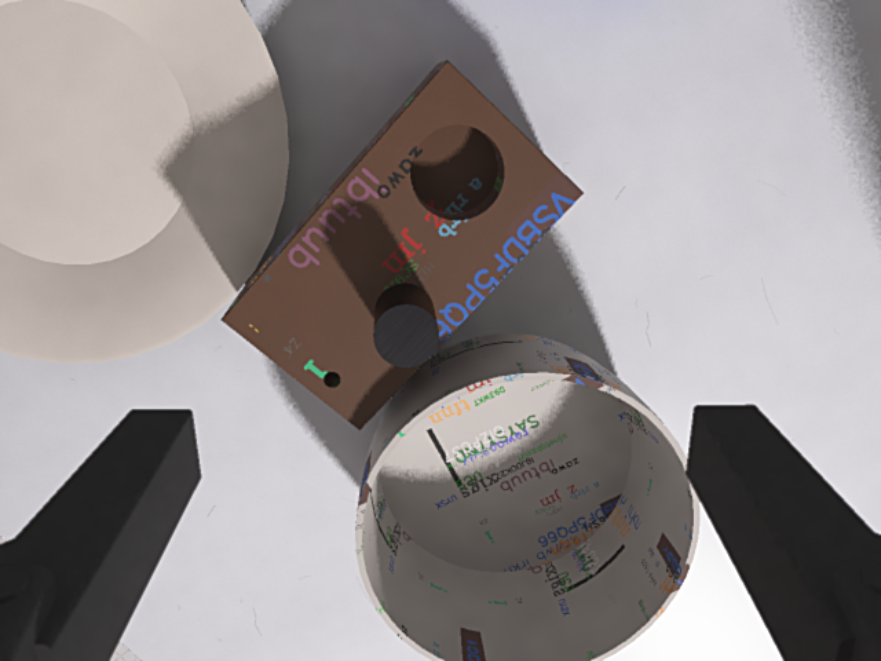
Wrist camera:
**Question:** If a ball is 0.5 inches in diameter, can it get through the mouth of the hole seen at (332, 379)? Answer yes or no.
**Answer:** no

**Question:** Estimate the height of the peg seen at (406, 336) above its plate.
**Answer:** 1.2 inches

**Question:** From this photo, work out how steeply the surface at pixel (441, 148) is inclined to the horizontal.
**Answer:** 0°

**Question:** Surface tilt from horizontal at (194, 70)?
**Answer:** 23°

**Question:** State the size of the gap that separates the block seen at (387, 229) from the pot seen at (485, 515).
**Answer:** 0.3 inches

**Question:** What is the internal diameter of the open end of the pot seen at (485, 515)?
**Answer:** 5.2 inches

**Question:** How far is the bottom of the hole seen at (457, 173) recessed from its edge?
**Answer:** 0.7 inches

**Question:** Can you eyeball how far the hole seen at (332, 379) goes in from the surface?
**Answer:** 0.5 inches

